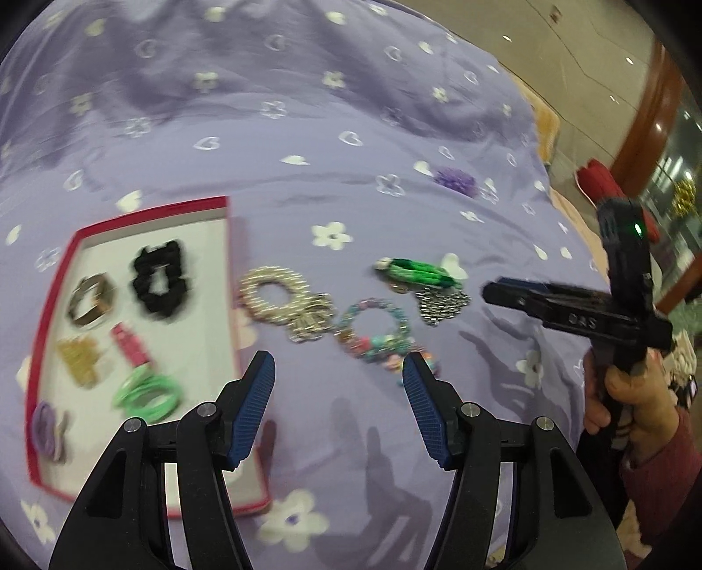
The spot at pixel (272, 252) — depth?
A. 512 millimetres
B. 260 millimetres
=> B
The spot at pixel (342, 440) — depth?
A. 78 millimetres
B. 159 millimetres
C. 663 millimetres
D. 325 millimetres
=> B
The spot at pixel (259, 444) — depth?
A. 226 millimetres
B. 149 millimetres
=> B
The spot at pixel (488, 130) — depth?
A. 530 millimetres
B. 73 millimetres
C. 274 millimetres
D. 142 millimetres
=> A
The spot at pixel (311, 400) — depth?
A. 652 millimetres
B. 177 millimetres
C. 1254 millimetres
D. 339 millimetres
=> B
